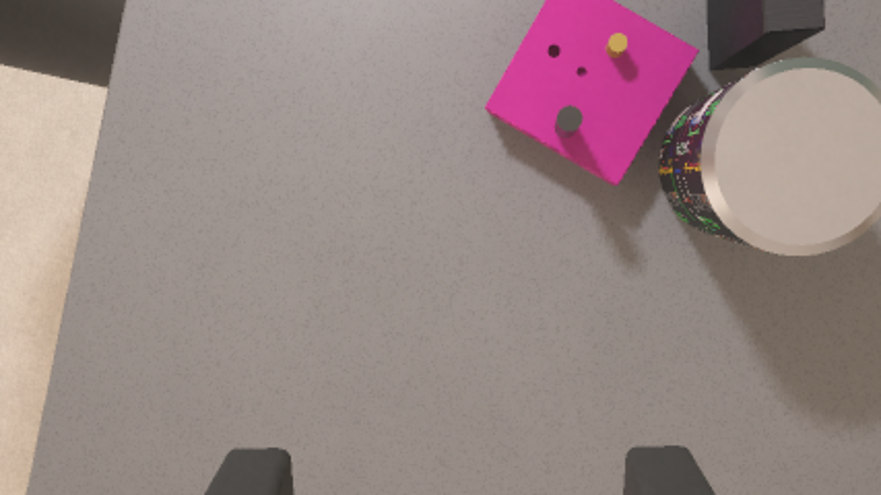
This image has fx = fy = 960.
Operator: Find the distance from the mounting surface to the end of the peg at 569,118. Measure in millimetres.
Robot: About 57 millimeters.
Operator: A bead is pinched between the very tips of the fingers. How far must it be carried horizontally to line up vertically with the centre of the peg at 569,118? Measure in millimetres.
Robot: About 68 millimeters.
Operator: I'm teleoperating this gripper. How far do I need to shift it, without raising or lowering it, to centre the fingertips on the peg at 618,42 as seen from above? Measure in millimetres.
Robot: About 105 millimeters.
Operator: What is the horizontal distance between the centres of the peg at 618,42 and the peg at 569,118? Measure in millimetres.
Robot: About 38 millimeters.
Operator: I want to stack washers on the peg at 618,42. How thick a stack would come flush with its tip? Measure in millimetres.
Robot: About 18 millimeters.
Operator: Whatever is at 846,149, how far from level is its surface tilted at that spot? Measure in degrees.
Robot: About 0 deg.
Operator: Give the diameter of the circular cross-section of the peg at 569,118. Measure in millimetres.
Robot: About 9 millimeters.
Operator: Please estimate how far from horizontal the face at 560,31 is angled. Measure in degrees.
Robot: About 0 deg.
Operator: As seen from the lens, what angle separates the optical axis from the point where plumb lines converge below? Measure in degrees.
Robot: About 7 deg.
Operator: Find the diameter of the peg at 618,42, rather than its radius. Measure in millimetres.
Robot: About 8 millimeters.
